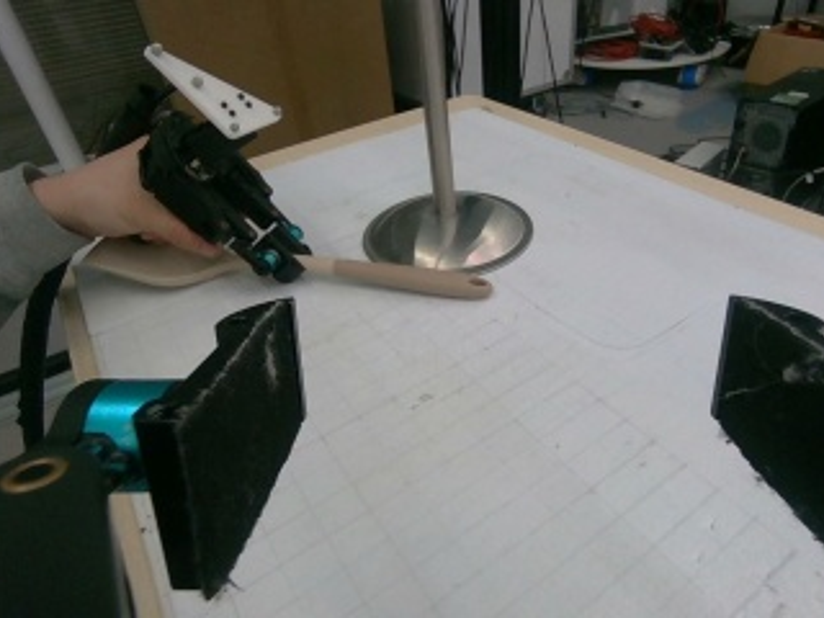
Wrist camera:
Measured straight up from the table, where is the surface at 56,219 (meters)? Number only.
0.077
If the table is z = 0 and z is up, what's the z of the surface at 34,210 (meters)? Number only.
0.089
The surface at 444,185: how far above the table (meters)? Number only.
0.052
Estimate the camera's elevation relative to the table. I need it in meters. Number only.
0.244
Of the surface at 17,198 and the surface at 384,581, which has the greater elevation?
surface at 17,198
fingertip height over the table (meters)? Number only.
0.171
